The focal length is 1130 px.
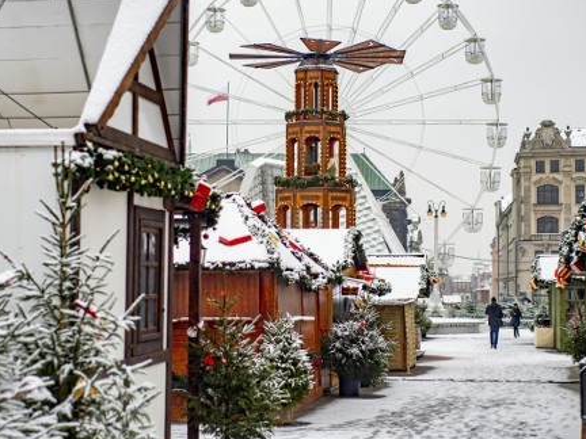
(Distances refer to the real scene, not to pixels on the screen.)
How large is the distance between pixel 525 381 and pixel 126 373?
64.9 feet

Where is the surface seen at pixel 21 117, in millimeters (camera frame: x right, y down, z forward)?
(-2925, -1101, 12140)

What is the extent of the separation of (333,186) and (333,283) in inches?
456

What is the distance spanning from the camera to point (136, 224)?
34.5 feet

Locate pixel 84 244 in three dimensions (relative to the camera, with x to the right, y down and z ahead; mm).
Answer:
(-1708, 206, 9285)

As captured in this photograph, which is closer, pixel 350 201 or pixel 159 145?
pixel 159 145

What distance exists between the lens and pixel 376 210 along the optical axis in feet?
142

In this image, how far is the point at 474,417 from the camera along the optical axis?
59.4ft

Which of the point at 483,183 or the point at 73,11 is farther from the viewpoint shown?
the point at 483,183

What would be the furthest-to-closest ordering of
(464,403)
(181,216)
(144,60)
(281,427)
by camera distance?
1. (464,403)
2. (281,427)
3. (181,216)
4. (144,60)

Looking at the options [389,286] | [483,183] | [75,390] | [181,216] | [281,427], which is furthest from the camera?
[483,183]

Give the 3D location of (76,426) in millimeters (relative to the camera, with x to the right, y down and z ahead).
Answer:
(-1210, 1157, 6349)

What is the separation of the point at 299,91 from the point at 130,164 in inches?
980

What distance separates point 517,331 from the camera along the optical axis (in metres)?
50.1

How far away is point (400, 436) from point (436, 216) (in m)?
35.8

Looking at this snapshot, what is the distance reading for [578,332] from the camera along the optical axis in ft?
79.6

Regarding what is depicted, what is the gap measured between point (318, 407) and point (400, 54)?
12962mm

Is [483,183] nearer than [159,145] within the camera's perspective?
No

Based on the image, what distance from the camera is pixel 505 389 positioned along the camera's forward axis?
23.3 m

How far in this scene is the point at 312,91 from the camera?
33852mm

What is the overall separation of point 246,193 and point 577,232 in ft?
71.8

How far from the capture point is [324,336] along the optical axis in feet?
73.9

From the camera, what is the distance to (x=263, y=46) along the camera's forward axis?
3253 cm
